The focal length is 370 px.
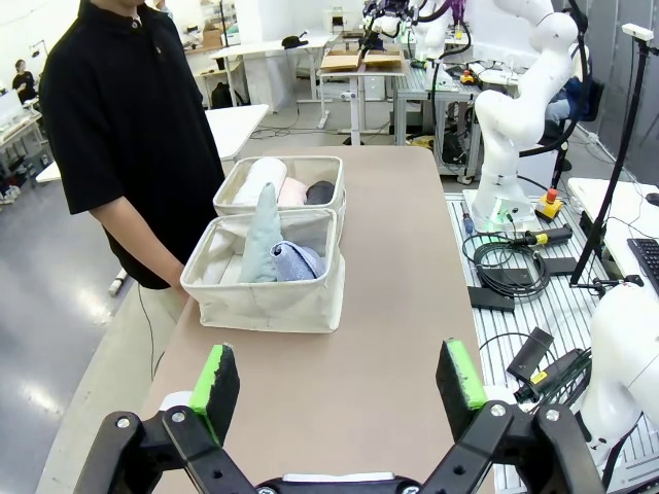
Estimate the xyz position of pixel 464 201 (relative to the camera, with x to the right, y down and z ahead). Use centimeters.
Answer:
(47.3, -17.4, 122.8)

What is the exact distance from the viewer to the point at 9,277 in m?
2.26

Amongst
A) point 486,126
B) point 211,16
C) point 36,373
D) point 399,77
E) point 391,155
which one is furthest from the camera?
point 211,16

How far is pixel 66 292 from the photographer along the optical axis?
2.10m

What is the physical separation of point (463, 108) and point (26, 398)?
349.7 centimetres

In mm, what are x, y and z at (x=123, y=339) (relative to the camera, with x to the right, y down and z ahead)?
(-1118, 478, 1783)

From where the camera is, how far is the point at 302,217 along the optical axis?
2.528 ft

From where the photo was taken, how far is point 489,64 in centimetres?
231.8

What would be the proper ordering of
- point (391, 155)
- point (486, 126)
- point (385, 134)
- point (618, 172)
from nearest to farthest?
1. point (618, 172)
2. point (486, 126)
3. point (391, 155)
4. point (385, 134)

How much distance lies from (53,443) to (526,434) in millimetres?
2048

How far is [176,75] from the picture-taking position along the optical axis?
706mm

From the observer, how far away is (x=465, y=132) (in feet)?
8.81

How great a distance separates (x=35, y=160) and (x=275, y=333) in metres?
5.22

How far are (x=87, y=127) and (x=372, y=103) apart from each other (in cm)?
400.8

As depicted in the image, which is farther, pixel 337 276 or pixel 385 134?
pixel 385 134

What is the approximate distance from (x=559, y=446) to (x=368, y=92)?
443.5 cm

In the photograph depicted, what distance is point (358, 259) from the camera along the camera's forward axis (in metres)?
0.83

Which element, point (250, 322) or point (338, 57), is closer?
point (250, 322)

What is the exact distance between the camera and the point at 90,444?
1.31 meters

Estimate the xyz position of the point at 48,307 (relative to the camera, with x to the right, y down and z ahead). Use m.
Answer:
(-1.883, 0.377, 1.997)

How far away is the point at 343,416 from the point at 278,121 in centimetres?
395.5

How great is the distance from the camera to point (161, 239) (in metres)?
0.84

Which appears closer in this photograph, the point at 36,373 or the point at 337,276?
the point at 337,276
